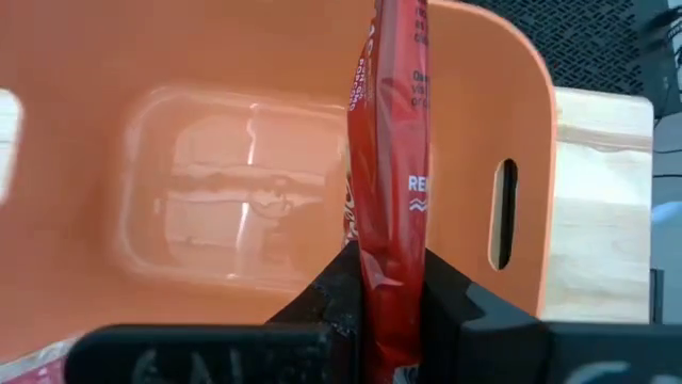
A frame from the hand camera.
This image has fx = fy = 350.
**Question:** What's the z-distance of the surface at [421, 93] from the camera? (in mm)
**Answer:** about 74 millimeters

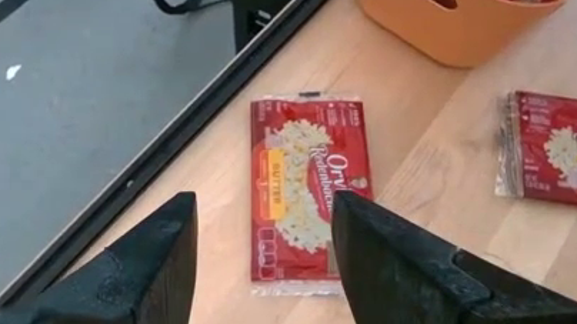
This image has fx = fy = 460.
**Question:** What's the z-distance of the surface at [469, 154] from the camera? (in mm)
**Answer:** about 437 millimeters

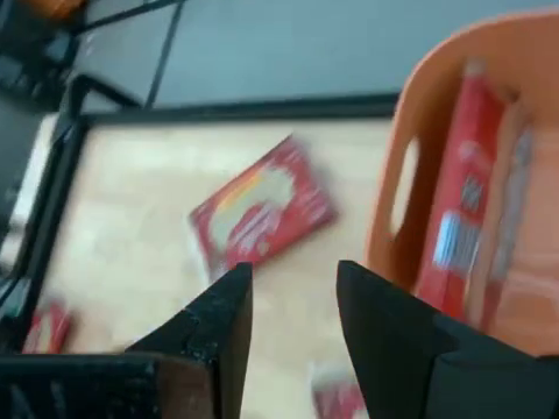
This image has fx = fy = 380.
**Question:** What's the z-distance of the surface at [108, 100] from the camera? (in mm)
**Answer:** about 644 millimeters

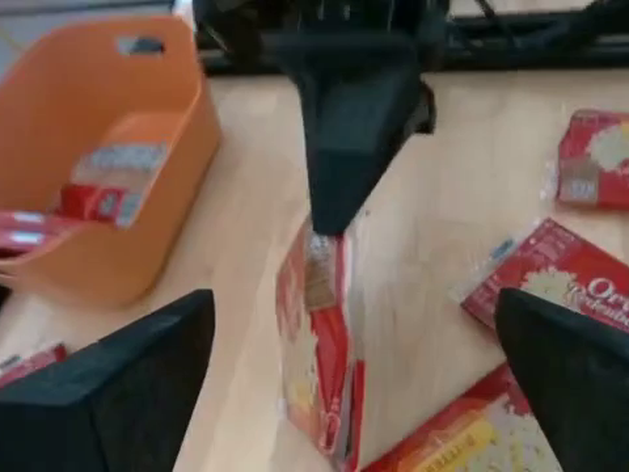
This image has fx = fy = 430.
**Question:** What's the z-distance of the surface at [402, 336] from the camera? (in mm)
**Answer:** about 313 millimeters

